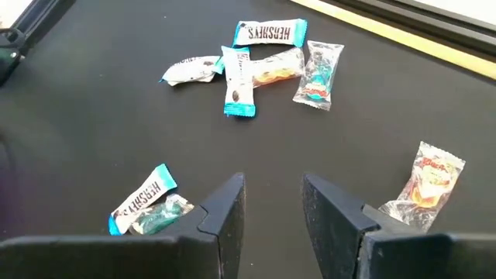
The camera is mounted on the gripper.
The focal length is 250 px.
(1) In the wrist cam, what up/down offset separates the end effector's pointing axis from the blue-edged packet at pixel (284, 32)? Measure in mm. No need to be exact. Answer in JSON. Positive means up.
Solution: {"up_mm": 70}
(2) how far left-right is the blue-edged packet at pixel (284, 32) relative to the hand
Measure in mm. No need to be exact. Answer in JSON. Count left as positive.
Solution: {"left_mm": -25}
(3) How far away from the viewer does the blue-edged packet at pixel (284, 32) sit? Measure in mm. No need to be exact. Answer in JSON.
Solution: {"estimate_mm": 285}
